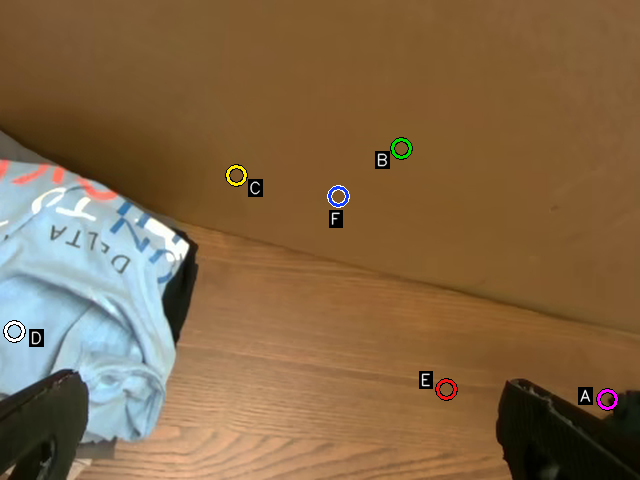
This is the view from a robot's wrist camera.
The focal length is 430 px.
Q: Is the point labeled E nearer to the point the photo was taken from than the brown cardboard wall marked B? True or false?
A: false
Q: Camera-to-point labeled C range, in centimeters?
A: 47.7 cm
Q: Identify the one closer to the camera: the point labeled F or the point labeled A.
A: the point labeled F
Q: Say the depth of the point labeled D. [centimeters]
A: 28.6 cm
